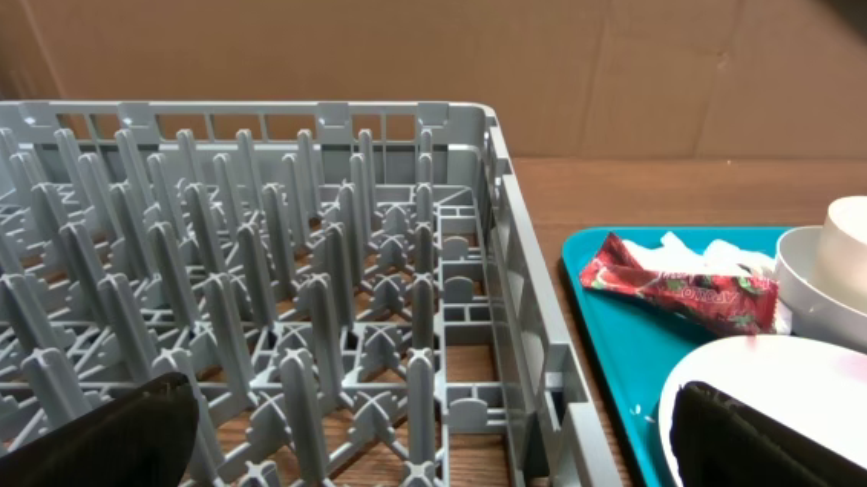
| the grey-white bowl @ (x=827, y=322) ahead of fingertips along the tool axis | 18 centimetres |
| approach-axis distance from the fingertips to the red snack wrapper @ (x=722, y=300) | 20 centimetres |
| the red snack wrapper horizontal offset from tool tip | 19 centimetres to the right |
| the grey-white bowl side relative to gripper (left/right) | Right |
